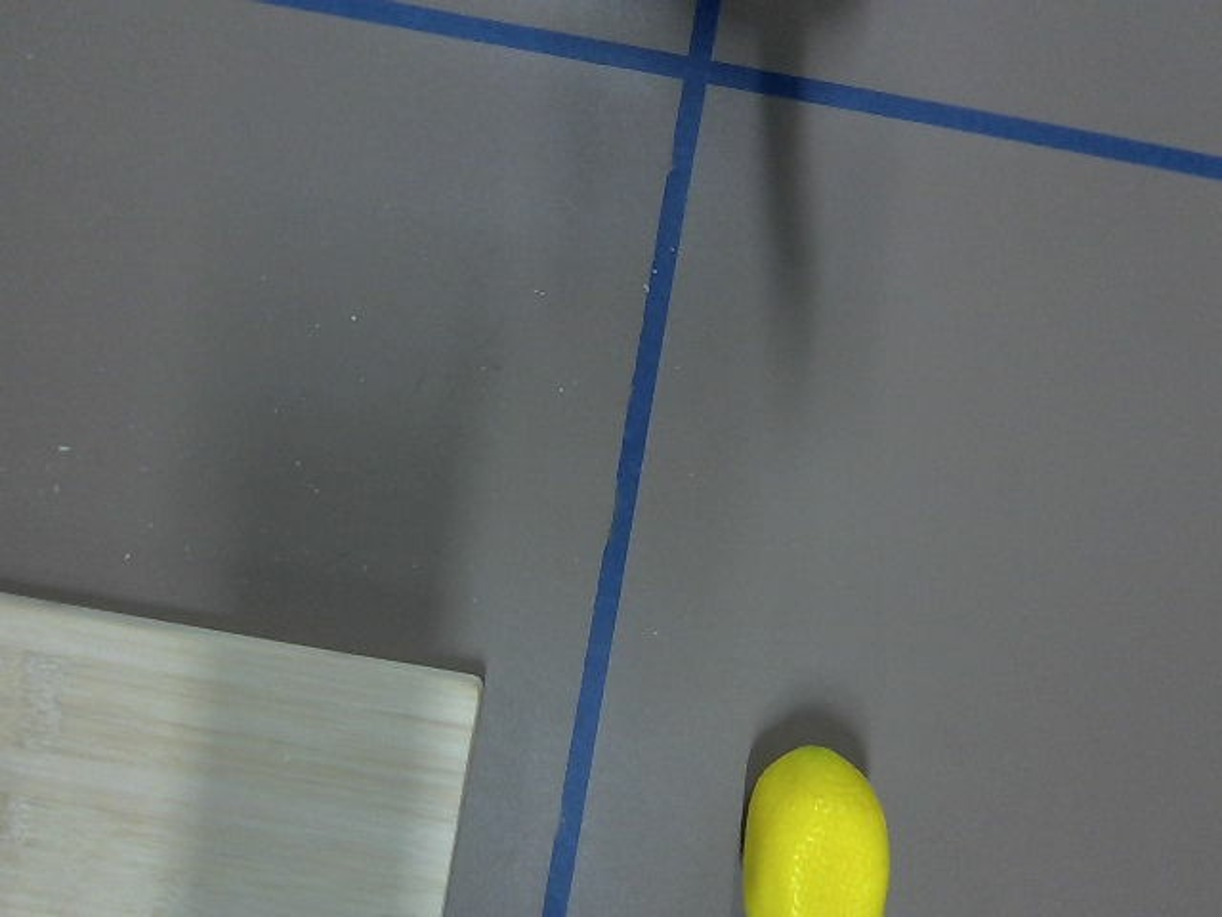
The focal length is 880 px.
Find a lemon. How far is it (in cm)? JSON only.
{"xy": [816, 860], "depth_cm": 32.9}
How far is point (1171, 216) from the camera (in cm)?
38.0
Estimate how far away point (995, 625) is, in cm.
37.4
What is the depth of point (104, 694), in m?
0.35
